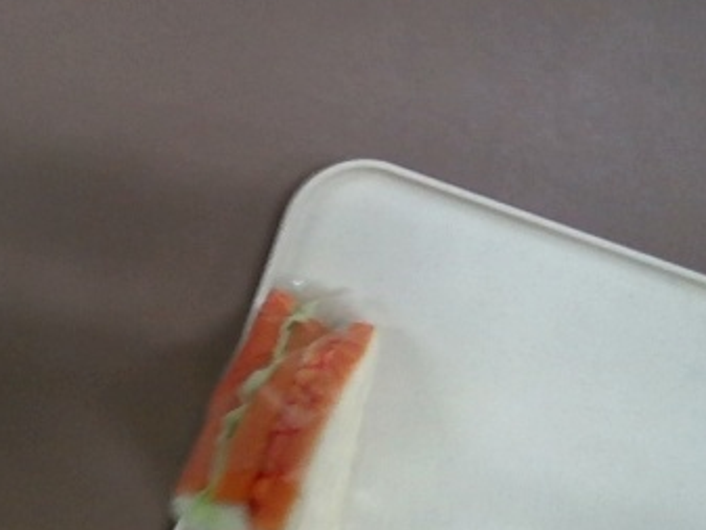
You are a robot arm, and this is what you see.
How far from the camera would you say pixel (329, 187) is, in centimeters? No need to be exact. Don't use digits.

Thirty-five centimetres.

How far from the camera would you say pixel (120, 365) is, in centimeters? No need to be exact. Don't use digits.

Thirty-seven centimetres.

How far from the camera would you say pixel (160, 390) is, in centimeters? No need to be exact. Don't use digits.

Thirty-seven centimetres.

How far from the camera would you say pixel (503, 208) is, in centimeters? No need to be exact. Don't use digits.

Thirty-five centimetres.

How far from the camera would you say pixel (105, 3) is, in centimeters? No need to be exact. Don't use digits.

Thirty-four centimetres.

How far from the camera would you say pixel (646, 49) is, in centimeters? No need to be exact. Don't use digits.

Thirty-five centimetres.

